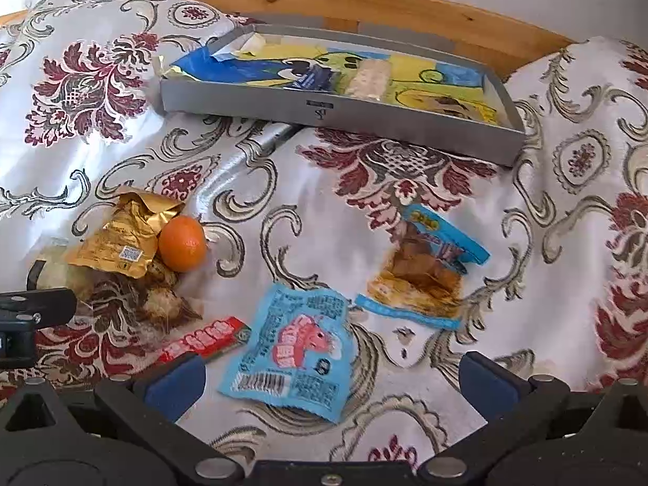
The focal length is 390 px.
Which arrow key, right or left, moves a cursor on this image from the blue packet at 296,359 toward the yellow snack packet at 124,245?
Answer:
left
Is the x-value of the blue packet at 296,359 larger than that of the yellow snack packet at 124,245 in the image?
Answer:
yes
